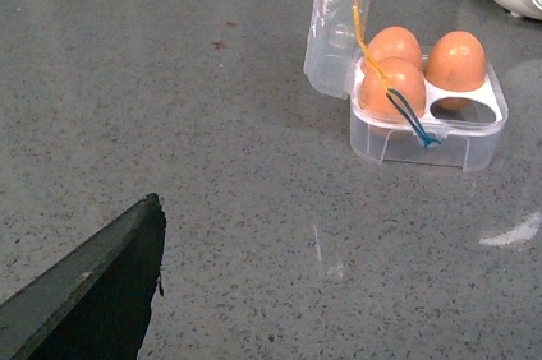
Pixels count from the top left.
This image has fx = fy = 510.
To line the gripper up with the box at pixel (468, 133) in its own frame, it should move 7.7cm right and 9.9cm down.
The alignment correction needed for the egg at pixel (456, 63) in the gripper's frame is 7.9cm right and 7.7cm down.
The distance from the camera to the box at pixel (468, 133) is 30.9cm.
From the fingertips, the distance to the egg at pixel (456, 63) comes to 25.8cm.
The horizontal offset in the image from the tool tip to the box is 7.7cm right.
